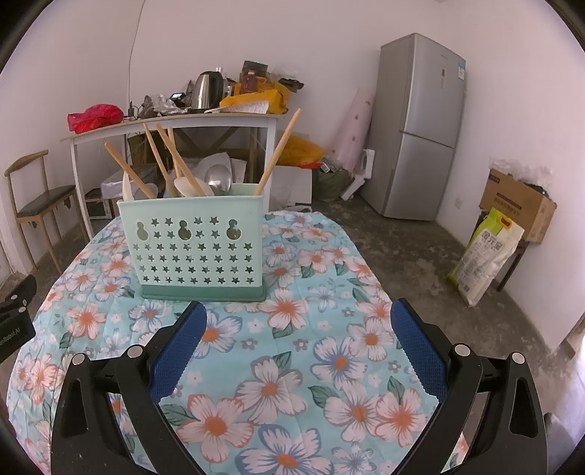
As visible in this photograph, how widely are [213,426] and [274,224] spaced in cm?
39.3

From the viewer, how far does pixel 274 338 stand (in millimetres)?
235

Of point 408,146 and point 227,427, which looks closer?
point 227,427

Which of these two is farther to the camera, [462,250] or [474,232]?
[462,250]

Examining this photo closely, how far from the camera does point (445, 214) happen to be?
5.838ft

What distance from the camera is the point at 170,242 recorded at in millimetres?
240

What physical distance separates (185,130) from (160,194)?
811 millimetres

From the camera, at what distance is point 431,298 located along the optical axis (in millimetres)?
1002

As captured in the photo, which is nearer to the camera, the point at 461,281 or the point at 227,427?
the point at 227,427

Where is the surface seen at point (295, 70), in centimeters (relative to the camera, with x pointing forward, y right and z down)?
(159.6, 1.0, -144.0)

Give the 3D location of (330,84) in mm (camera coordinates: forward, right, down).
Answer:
(1711, 333, -1382)

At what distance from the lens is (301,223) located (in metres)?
0.497

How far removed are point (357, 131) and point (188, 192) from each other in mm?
1974

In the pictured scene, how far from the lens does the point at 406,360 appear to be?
22.3 cm

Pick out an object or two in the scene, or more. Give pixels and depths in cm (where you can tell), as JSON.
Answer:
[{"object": "side table", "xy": [174, 124]}, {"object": "holder stand chopsticks", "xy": [195, 248], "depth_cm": 24.7}, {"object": "fridge", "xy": [418, 129], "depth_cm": 139.9}, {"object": "kettle", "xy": [207, 90], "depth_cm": 80.9}, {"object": "chair", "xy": [36, 204]}, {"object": "bench", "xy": [331, 293], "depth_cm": 31.7}]

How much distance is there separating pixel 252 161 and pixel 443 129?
153.6 cm

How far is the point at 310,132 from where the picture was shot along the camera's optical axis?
6.394 ft

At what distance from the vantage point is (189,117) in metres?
0.727
